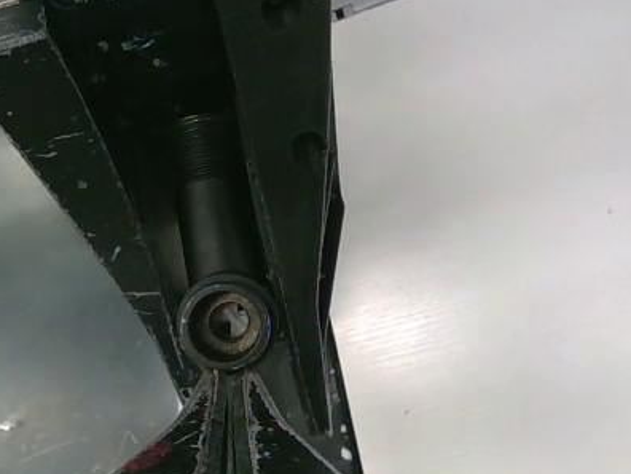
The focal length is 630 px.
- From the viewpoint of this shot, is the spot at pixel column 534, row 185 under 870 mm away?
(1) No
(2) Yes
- (2) Yes
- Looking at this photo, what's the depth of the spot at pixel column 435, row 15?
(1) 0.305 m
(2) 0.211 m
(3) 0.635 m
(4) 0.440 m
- (3) 0.635 m
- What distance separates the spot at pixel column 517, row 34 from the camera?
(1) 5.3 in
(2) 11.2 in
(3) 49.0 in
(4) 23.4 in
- (4) 23.4 in
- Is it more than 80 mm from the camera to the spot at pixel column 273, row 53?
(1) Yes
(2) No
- (1) Yes
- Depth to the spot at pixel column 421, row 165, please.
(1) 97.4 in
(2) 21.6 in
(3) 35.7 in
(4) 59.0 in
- (2) 21.6 in
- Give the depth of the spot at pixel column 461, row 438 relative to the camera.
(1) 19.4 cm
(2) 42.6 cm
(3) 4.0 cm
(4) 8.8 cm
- (2) 42.6 cm
